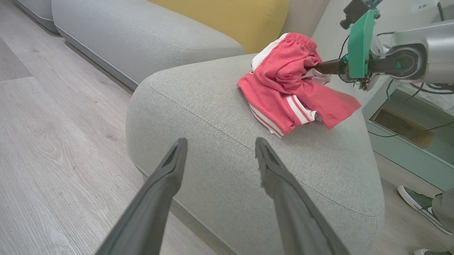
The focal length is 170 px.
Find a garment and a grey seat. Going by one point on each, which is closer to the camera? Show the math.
Garment: pixel (287, 95), depth ≈ 30.1 cm
Grey seat: pixel (188, 105), depth ≈ 34.0 cm
Depths: 30.1 < 34.0
Closer: garment
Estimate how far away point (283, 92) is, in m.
0.302
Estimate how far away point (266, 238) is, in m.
0.297
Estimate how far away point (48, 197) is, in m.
0.423
